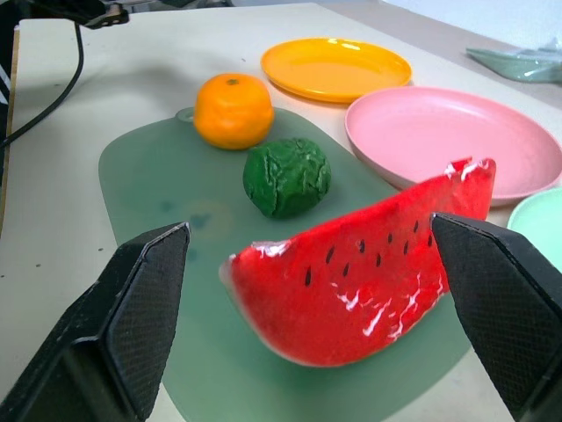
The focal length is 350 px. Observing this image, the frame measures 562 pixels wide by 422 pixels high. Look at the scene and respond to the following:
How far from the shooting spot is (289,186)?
8.79 inches

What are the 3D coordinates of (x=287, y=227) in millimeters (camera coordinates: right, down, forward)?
(8, 12, 248)

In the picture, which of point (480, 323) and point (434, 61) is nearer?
point (480, 323)

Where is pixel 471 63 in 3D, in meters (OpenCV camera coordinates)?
(0.317, -0.237, 0.554)

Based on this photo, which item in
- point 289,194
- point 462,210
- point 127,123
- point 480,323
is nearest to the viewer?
point 480,323

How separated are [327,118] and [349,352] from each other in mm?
283

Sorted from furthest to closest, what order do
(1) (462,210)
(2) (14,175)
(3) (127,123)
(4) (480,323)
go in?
(3) (127,123) → (2) (14,175) → (1) (462,210) → (4) (480,323)

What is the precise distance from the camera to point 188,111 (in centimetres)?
36.9

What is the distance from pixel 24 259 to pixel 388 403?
0.229 m

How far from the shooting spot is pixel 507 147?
349mm

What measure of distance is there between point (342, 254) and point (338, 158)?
0.634 ft

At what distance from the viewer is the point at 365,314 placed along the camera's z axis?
153 mm

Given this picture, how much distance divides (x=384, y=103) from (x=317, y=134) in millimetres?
104

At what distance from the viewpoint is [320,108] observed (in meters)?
0.398

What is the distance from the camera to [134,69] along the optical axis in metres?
0.452

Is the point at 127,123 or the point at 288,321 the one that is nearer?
the point at 288,321

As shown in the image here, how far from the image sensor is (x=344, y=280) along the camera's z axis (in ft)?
0.467

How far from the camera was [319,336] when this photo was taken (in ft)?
0.473

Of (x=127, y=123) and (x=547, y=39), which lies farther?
(x=547, y=39)

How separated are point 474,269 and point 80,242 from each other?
23.2cm

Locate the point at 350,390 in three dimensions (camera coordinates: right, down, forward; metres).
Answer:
(0.036, 0.087, 0.165)

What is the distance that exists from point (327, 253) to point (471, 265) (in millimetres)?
57

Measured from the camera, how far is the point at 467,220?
0.294ft
